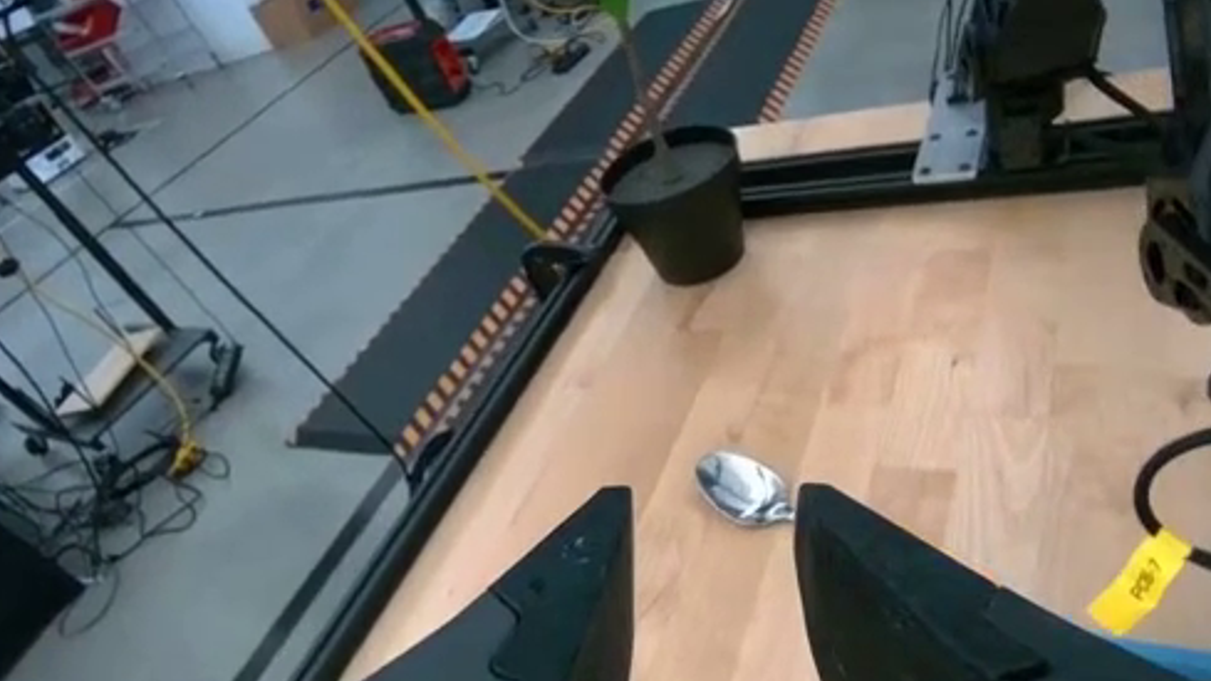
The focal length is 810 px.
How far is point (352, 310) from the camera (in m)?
2.853
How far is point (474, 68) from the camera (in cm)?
447.7
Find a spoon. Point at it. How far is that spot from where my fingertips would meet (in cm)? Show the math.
Where the fingertips would meet: at (717, 529), depth: about 11.0 cm
Spoon: at (739, 481), depth: about 48.9 cm
Ahead = object depth - fingertip depth = 48.9 - 11.0 = 37.9 cm
Right of the fingertips: about 4.8 cm
Down from the fingertips: about 3.7 cm
Straight-line distance = sqrt(ahead^2 + right^2 + down^2) = sqrt(37.9^2 + 4.8^2 + 3.7^2) = 38.4 cm
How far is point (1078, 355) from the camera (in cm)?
49.8
